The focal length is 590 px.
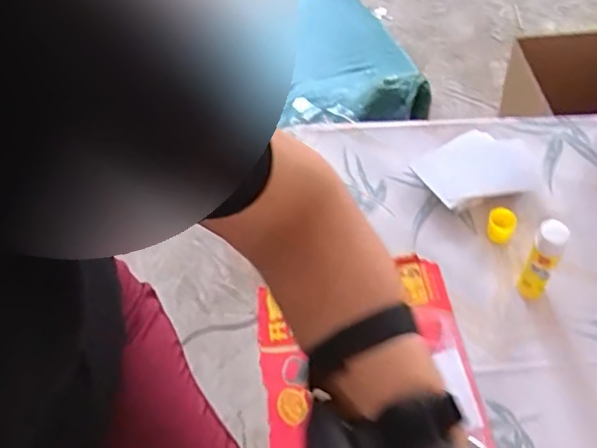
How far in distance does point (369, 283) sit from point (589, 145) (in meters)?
0.525

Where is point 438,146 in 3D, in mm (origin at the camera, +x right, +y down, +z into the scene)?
(183, -101, 749)

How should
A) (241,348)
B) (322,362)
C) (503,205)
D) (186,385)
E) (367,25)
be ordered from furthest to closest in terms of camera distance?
(367,25), (241,348), (503,205), (186,385), (322,362)

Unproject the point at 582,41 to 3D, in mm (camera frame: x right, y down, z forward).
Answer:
(561, -360, 1087)

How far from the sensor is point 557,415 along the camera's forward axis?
55.8 cm

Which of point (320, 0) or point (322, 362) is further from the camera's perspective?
point (320, 0)

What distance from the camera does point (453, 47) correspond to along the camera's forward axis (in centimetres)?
171.0

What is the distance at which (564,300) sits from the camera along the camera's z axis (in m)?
0.625

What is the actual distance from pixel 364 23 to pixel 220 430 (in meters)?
1.366

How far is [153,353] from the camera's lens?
0.584 metres

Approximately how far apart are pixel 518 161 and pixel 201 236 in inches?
31.14

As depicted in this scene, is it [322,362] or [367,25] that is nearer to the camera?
[322,362]

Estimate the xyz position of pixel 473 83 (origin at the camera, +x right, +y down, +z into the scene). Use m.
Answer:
(0.492, -0.395, 1.584)

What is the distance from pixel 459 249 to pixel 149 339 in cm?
35.3

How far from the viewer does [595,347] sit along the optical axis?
59.3 cm

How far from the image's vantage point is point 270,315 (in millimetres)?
634

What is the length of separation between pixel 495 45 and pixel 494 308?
1232 millimetres

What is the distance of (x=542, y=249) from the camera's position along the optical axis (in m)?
0.553

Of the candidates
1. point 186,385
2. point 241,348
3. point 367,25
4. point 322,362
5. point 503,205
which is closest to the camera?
point 322,362

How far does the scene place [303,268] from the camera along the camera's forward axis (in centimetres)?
39.4

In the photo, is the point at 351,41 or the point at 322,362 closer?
the point at 322,362

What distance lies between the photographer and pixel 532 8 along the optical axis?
180.9 centimetres

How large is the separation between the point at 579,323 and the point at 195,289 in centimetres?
85.8
